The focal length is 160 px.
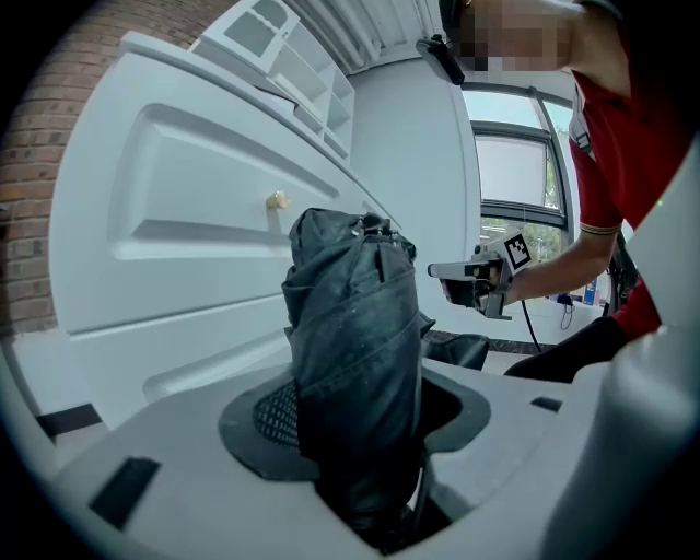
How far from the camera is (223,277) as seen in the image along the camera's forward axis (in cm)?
13.4

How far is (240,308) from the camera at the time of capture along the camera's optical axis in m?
0.152

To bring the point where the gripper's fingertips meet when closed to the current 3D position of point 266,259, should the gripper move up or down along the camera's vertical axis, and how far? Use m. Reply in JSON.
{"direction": "up", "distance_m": 0.078}

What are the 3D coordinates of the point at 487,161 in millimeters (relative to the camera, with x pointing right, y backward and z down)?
(1170, -1007, -1041)

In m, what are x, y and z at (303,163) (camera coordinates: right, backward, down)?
(-0.067, -0.195, -0.162)

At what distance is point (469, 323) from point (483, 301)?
918mm

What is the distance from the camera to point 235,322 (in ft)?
0.484

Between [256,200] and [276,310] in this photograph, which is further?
[276,310]

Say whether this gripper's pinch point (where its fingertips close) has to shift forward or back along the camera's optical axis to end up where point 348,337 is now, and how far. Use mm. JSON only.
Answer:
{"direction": "back", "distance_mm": 38}

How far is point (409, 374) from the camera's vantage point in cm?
7.3

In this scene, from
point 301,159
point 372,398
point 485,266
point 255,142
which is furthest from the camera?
point 485,266

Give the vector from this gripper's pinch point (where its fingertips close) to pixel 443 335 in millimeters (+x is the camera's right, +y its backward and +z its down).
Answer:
(618, -914, 318)

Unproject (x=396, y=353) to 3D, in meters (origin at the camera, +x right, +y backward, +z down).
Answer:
(0.020, -0.071, 0.033)

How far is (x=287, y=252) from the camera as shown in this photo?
20.4 centimetres

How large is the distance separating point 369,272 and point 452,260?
1.129 metres

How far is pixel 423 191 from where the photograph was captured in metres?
1.037

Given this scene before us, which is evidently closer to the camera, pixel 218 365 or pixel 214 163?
pixel 214 163

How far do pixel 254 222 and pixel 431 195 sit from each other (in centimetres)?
121.2

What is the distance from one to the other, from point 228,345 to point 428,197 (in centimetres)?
128.3

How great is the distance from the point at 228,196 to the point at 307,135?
0.150 m

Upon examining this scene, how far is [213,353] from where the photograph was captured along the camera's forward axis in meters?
0.126

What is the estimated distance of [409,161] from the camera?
3.448ft

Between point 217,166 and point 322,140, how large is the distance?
0.179 meters

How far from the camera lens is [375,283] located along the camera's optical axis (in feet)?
0.255

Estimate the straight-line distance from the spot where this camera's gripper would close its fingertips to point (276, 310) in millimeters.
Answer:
135

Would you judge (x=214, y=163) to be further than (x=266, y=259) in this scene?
No

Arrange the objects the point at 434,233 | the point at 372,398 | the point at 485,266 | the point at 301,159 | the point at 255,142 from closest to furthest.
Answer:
1. the point at 372,398
2. the point at 255,142
3. the point at 301,159
4. the point at 485,266
5. the point at 434,233
